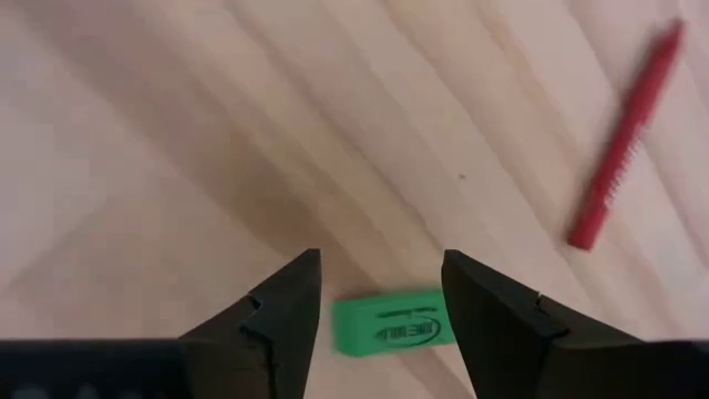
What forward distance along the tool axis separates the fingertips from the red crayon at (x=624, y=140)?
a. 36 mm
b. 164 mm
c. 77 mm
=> a.
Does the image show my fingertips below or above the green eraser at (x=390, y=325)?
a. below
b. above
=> b.
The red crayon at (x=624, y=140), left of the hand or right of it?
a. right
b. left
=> a.
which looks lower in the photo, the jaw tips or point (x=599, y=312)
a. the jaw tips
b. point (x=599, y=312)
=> b.
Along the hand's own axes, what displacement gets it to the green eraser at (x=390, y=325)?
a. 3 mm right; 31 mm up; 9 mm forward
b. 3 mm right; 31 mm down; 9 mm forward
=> b.
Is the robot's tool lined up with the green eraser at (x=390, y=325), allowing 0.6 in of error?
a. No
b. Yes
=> a.
